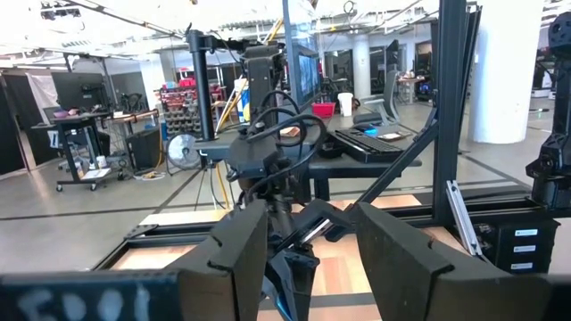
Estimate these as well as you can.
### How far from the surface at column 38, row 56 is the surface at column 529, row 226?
The 3D distance between the surface at column 529, row 226 and the surface at column 38, row 56 comes to 623.6 centimetres.

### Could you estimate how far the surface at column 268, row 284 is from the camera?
In camera coordinates, the surface at column 268, row 284 has a depth of 32.4 centimetres.

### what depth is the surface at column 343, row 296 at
Along the camera's viewing axis, the surface at column 343, row 296 is 46.5 centimetres out.

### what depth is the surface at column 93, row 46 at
From the lens, the surface at column 93, row 46 is about 470.3 centimetres away.

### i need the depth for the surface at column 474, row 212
Measured from the camera, the surface at column 474, row 212 is 63.6 centimetres away.

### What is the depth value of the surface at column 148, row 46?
The surface at column 148, row 46 appears at a camera distance of 483.0 centimetres.

